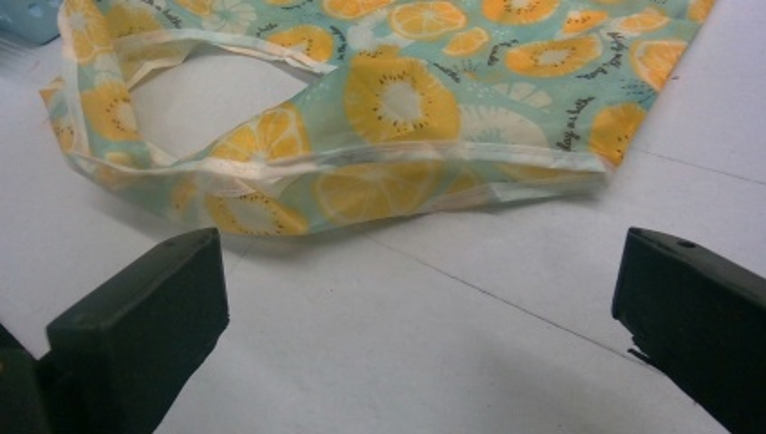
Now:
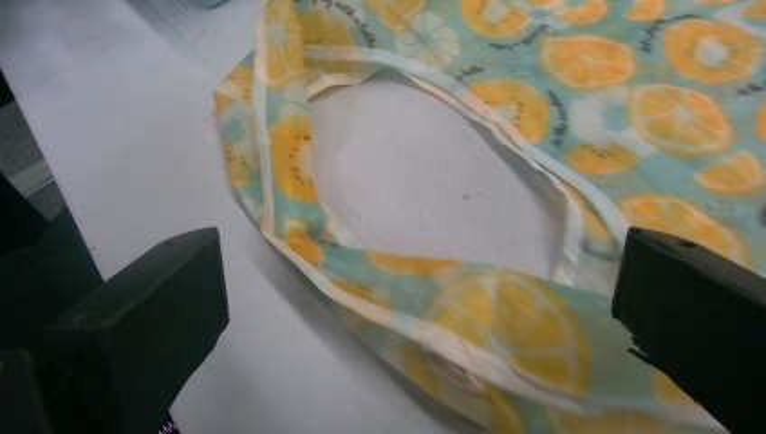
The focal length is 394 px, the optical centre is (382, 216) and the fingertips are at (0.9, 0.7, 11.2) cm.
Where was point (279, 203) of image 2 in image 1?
[95, 141]
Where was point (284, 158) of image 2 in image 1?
[100, 112]
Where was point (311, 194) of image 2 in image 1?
[135, 138]
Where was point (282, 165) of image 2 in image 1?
[100, 117]
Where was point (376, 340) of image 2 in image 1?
[192, 212]
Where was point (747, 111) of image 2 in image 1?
[475, 5]
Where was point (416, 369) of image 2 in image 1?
[216, 211]
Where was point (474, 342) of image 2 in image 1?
[240, 160]
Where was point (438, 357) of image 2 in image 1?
[215, 179]
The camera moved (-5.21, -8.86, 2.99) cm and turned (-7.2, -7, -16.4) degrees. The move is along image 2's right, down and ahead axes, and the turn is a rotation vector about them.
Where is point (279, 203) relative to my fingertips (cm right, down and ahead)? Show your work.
Match in image 1: (95, 141)
Lens distortion: small
Without the rotation = (95, 141) rotated by (7.2, 7, 16.4) degrees = (190, 26)
Shift in y = 26 - 203 = -177 px
Pixels from centre = 26 - 216 = -190 px
Depth = (focal length * move down - pixels from centre * move ahead) / shift = (394 * (-8.86) - (-190) * 2.99) / (-177) = (-3490.84 - (-568.1)) / (-177) = -2922.74 / (-177) = 16.5 cm
Right of the camera = (x - centre x) * depth / focal length = (279 - 382) * 16.5 / 394 = -4.3 cm
Down from the camera = (y - centre y) * depth / focal length = (203 - 216) * 16.5 / 394 = -0.5 cm
From the fingertips = (right, down, depth) - fingertips = (-4.3, -0.5, 16.5) - (0.9, 0.7, 11.2) = (-5.2, -1.2, 5.3) cm
Would the fingertips close on that exact spot? no
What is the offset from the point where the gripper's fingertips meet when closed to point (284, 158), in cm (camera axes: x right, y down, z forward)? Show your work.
Match in image 1: (100, 112)
Lens distortion: small
Without the rotation = (100, 112) rotated by (7.2, 7, 16.4) degrees = (200, -2)
Shift in y = -2 - 158 = -160 px
Pixels from centre = -2 - 216 = -218 px
Depth = (focal length * move down - pixels from centre * move ahead) / shift = (394 * (-8.86) - (-218) * 2.99) / (-160) = (-3490.84 - (-651.82)) / (-160) = -2839.02 / (-160) = 17.7 cm
Right of the camera = (x - centre x) * depth / focal length = (284 - 382) * 17.7 / 394 = -4.4 cm
Down from the camera = (y - centre y) * depth / focal length = (158 - 216) * 17.7 / 394 = -2.6 cm
From the fingertips = (right, down, depth) - fingertips = (-4.4, -2.6, 17.7) - (0.9, 0.7, 11.2) = (-5.3, -3.3, 6.5) cm
Would the fingertips close on that exact spot? no
